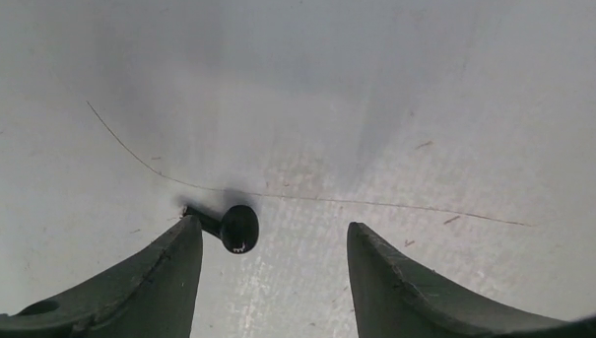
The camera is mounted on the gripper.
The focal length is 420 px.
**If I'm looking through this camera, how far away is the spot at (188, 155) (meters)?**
About 0.154m.

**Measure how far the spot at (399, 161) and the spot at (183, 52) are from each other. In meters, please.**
About 0.083m.

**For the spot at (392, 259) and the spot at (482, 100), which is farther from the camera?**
The spot at (482, 100).

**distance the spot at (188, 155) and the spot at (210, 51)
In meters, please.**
About 0.040m.

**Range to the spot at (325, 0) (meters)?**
About 0.125m.

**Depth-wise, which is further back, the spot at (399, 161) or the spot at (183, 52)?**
The spot at (399, 161).

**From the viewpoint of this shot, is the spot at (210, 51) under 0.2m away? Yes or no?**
Yes.

